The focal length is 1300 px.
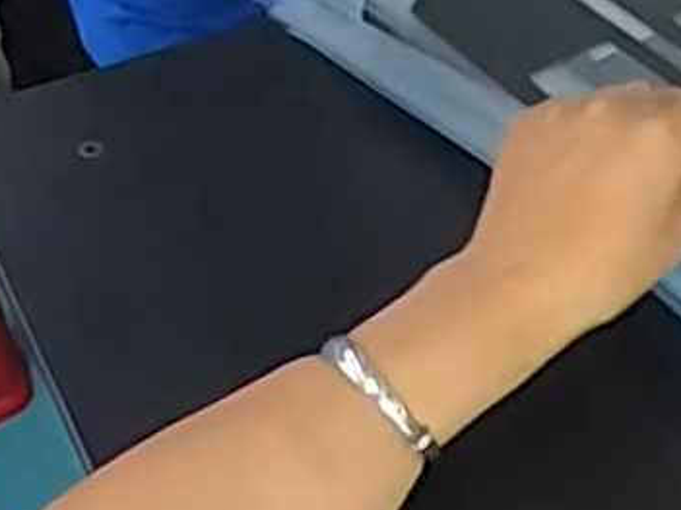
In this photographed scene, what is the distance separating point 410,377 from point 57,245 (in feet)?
0.742

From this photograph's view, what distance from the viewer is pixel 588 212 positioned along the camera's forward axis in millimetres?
481

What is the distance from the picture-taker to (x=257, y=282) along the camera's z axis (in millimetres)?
632

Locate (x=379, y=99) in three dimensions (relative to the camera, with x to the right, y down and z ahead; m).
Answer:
(0.020, -0.081, 0.679)

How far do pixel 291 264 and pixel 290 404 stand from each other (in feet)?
0.571

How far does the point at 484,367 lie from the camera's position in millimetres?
483

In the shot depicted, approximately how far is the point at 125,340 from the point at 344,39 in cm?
20.3

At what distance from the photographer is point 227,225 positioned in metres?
0.641

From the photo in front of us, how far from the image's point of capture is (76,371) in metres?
0.612

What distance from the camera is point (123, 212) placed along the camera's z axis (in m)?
0.641

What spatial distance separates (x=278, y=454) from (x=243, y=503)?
22 mm

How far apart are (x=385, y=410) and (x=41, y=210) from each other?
9.59 inches

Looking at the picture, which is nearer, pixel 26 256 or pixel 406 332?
pixel 406 332

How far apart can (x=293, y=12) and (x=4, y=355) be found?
805mm

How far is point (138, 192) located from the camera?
0.646 meters

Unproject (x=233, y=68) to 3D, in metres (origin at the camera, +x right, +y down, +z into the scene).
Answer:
(-0.057, -0.100, 0.693)

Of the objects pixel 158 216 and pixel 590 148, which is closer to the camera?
pixel 590 148

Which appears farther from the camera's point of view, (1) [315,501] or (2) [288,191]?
(2) [288,191]

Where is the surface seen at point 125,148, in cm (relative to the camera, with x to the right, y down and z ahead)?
(-11.0, -5.5, 66.0)

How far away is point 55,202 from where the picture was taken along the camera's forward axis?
0.639m

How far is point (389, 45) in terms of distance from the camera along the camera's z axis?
0.687 meters
